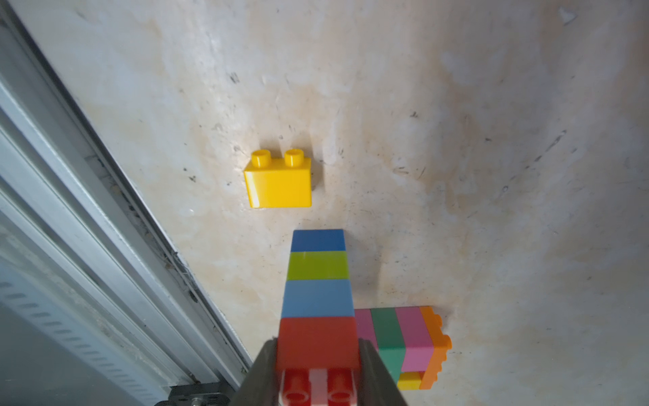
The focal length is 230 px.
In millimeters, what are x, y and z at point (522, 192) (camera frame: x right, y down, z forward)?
(113, -12, 126)

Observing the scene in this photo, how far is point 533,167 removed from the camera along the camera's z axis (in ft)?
0.390

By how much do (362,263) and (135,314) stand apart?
19.2cm

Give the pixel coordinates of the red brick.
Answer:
(318,337)

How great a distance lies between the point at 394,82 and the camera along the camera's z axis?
0.100 meters

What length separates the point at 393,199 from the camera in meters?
0.130

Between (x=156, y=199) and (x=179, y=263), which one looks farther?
(x=179, y=263)

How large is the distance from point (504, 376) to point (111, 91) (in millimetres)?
386

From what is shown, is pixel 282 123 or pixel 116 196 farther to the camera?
pixel 116 196

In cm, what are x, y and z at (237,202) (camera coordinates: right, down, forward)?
(-4.9, -0.7, 13.3)

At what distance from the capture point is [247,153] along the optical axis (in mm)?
117

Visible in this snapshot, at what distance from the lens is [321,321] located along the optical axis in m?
0.092

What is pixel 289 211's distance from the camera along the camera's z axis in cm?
13.5

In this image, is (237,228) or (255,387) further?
(237,228)

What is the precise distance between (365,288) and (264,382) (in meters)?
0.112

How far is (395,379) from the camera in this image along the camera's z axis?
0.176 m

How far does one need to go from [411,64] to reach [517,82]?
0.048 m

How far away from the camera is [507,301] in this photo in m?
0.176
